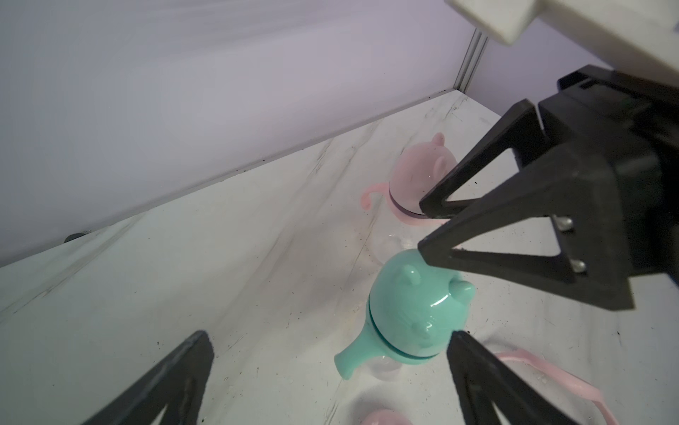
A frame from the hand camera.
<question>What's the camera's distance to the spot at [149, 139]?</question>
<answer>About 37.8 cm from the camera.</answer>
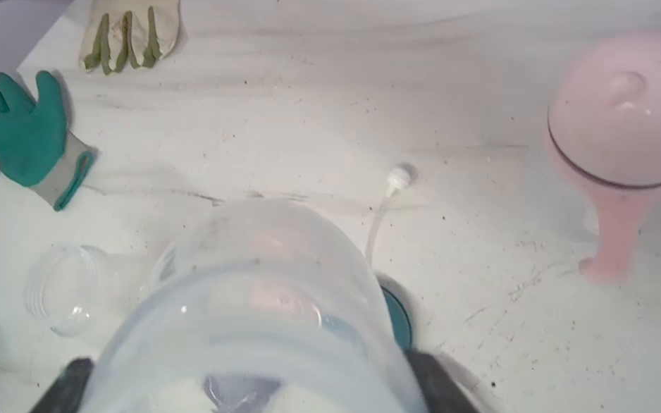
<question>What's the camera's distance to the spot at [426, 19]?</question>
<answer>About 47.7 cm from the camera.</answer>
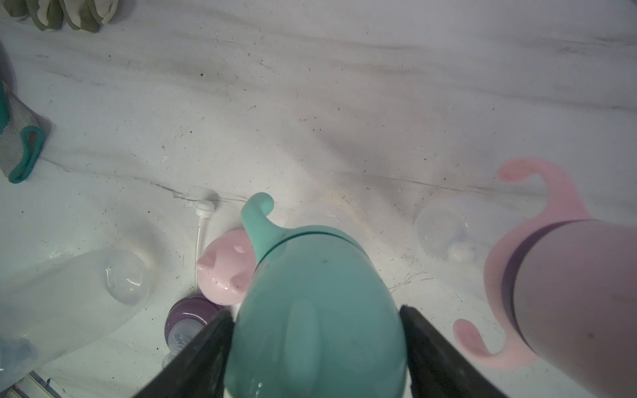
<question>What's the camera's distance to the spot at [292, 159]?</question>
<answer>About 24.4 cm from the camera.</answer>
